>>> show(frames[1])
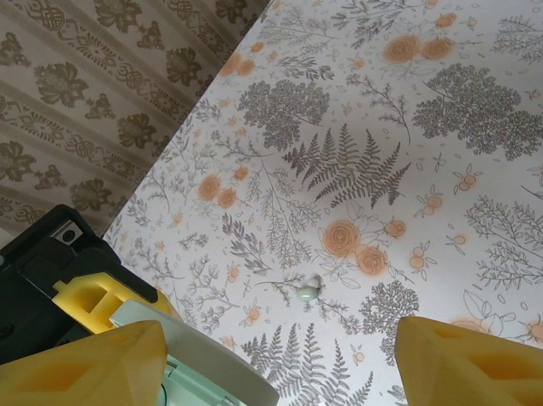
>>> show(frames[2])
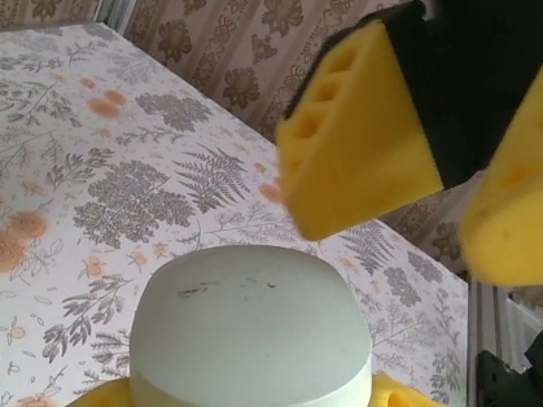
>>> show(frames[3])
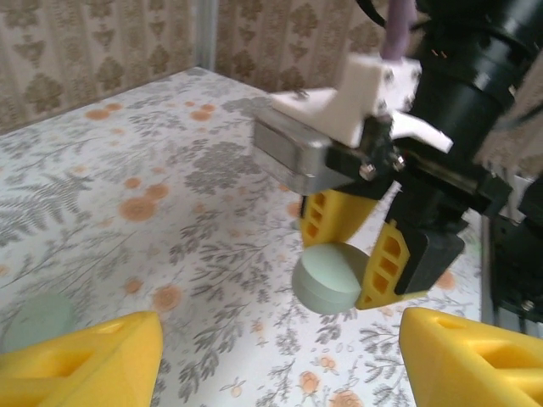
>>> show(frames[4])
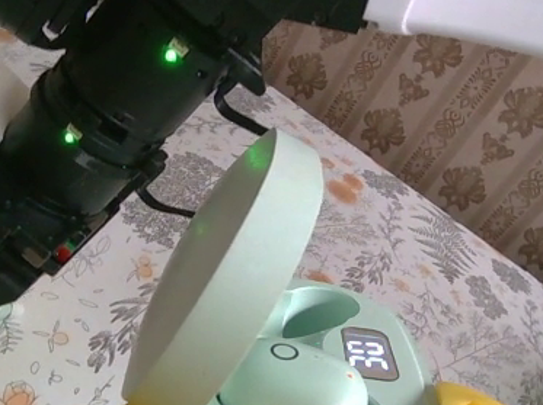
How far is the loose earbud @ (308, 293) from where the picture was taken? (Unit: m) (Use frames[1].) approximately 0.361 meters
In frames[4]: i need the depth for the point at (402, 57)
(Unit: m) approximately 0.777 meters
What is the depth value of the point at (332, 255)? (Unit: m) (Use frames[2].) approximately 0.625 meters
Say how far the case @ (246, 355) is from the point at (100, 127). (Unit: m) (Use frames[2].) approximately 0.556 meters
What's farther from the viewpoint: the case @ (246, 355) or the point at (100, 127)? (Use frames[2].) the point at (100, 127)
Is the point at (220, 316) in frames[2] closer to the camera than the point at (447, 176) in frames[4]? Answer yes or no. yes
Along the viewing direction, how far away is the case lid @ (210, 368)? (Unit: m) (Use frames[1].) approximately 0.120 meters
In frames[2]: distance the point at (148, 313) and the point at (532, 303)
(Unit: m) approximately 0.857 meters
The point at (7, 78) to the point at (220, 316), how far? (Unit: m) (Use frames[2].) approximately 0.584 meters
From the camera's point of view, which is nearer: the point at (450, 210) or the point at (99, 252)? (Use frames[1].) the point at (99, 252)
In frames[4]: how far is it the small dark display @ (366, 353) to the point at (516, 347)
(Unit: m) approximately 0.567 meters
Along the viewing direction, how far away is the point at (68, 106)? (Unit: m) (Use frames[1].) approximately 0.543 meters
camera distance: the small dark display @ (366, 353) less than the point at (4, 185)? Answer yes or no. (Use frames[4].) yes
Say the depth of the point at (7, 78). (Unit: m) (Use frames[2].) approximately 0.557 meters
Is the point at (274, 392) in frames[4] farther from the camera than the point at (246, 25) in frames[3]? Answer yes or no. no
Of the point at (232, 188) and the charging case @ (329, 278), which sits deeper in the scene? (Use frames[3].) the point at (232, 188)
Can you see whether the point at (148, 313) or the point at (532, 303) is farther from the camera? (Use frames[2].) the point at (532, 303)
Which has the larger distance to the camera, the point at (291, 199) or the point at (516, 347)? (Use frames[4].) the point at (516, 347)
